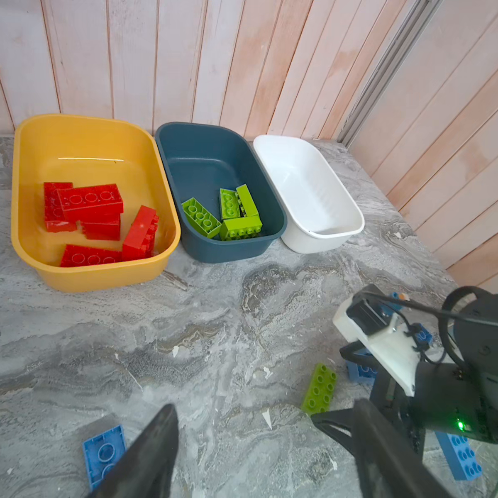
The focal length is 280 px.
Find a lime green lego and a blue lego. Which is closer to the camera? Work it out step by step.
Lime green lego: at (316, 403), depth ≈ 34.6 cm
Blue lego: at (103, 448), depth ≈ 24.7 cm
Compare the depths: 24.7 < 34.6
Closer to the camera: blue lego
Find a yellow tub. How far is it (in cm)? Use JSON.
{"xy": [86, 151], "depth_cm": 42.0}
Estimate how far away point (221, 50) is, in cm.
50.0
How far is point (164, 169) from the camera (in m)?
0.40
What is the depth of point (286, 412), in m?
0.34
